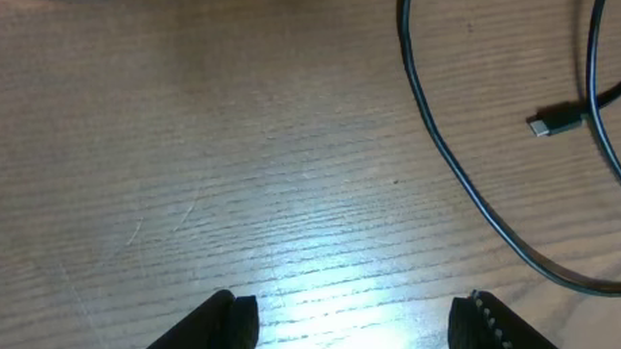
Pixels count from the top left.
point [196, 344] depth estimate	7.5 cm
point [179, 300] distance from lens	21.9 cm
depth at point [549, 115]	22.2 cm
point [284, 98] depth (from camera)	20.6 cm
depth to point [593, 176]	23.2 cm
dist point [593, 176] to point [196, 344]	23.9 cm
